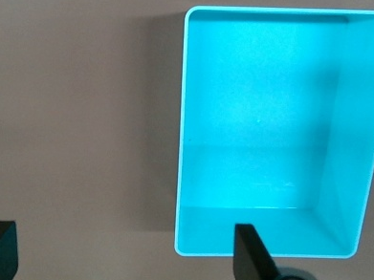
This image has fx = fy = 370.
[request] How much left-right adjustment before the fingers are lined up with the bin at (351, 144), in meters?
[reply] It's 0.275 meters right.
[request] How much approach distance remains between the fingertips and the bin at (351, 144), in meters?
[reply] 0.316 meters or so.
